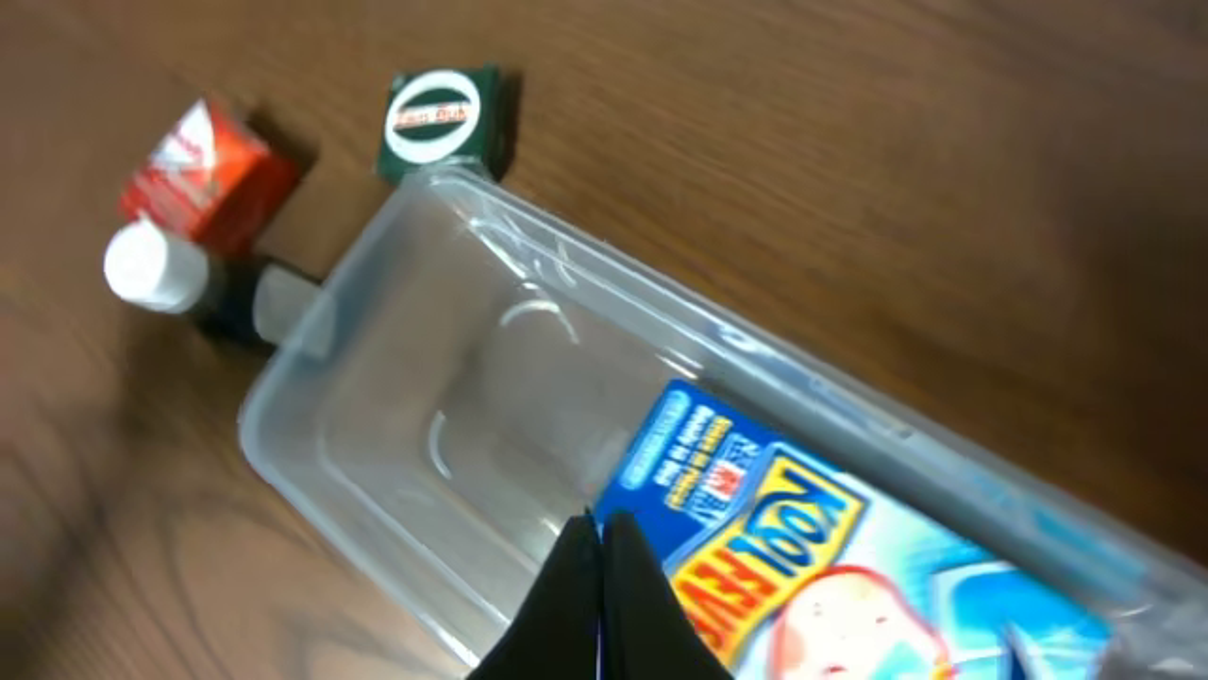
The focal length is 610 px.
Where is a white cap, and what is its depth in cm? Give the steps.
Position in the image: (157, 267)
Edge pixels: (110, 246), (200, 294)
Span in pixels = sqrt((200 - 110)**2 + (294 - 246)**2) = 102 px
True span ~ 3.8 cm
Depth = focal length * true span / span in pixels = 610 * 3.8 / 102 = 22.7 cm
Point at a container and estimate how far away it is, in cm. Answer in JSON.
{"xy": [438, 441], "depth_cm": 30.7}
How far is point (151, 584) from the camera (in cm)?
32.5
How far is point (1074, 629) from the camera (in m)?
0.195
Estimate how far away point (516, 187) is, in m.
0.334
